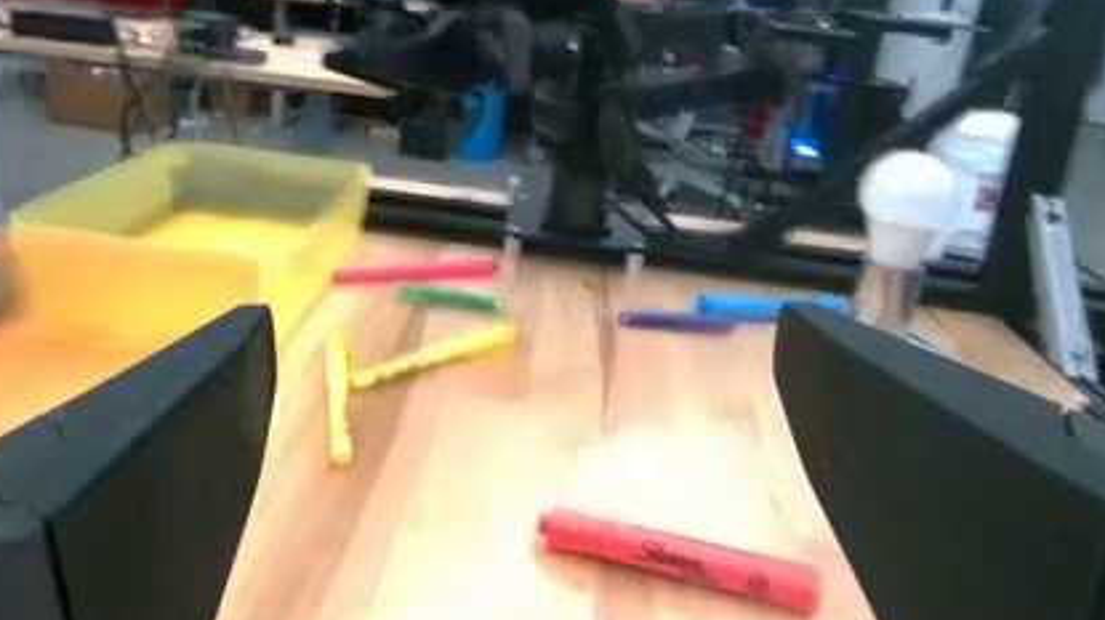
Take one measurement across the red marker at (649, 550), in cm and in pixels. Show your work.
Actual size ≈ 12.0 cm
Edge pixels: (539, 523), (818, 592)
Apparent size = √((818 − 539)² + (592 − 523)²) = 287 px
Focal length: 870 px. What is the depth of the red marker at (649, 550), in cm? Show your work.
Depth = focal length × actual size / apparent size = 870 × 12.0 / 287 = 36.4 cm
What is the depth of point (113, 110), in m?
4.312
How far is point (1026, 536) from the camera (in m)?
0.067
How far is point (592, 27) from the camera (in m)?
0.700
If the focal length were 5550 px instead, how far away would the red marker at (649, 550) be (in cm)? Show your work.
Depth = focal length × actual size / apparent size = 5550 × 12.0 / 287 = 232.1 cm
